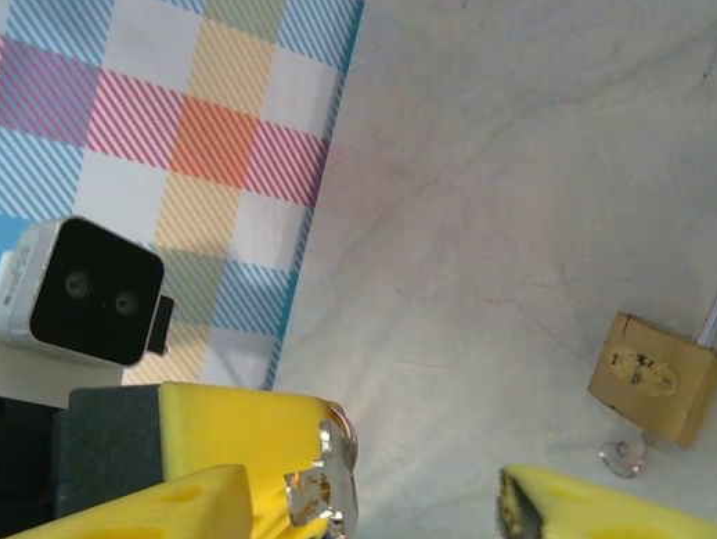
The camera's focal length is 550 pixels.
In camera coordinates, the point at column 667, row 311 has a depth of 0.231 m.
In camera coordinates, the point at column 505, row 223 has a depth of 0.336 m.
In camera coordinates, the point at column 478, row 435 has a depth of 0.320 m.
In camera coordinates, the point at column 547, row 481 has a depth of 0.081 m.
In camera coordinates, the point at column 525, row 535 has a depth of 0.077 m.
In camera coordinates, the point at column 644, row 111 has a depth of 0.261 m.
